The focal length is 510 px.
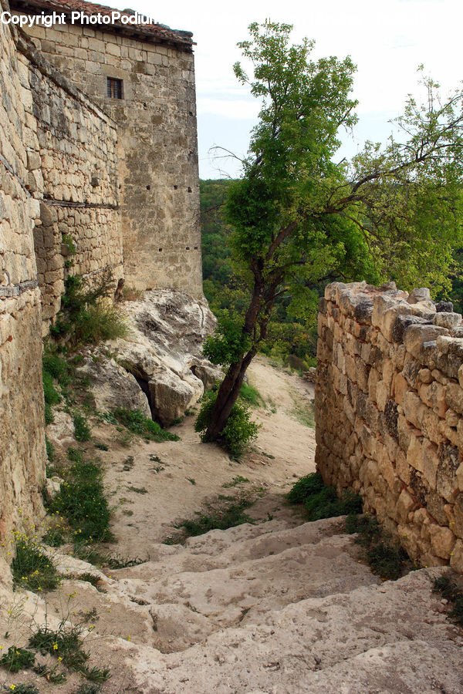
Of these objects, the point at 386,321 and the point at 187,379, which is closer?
the point at 386,321

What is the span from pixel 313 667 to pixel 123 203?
12623 mm

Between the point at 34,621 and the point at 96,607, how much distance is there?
0.61 metres

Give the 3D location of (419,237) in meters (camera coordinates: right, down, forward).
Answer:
(3.37, -1.96, 9.23)

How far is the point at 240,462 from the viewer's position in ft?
34.0

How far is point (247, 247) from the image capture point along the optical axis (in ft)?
32.6

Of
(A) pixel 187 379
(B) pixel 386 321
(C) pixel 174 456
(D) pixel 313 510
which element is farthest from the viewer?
(A) pixel 187 379

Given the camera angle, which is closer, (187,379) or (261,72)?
(261,72)

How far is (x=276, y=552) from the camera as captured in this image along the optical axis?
4656mm

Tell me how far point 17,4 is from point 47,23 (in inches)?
28.1

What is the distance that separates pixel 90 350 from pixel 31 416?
15.4ft

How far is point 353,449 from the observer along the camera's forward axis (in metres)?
5.50

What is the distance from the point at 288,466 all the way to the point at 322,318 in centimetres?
493

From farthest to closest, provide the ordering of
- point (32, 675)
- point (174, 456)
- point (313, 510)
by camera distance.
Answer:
point (174, 456) → point (313, 510) → point (32, 675)

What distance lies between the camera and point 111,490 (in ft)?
21.9

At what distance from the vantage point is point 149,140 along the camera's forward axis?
45.1ft

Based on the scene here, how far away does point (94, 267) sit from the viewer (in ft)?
35.0

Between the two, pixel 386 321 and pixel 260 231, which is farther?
pixel 260 231

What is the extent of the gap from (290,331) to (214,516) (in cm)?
483

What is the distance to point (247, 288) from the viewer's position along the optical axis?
38.5 feet

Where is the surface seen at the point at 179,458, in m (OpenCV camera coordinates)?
(-0.90, 1.93, 8.93)

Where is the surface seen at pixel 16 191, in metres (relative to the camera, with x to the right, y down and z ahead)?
(-1.90, -1.38, 4.56)

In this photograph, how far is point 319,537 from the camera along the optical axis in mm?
4680
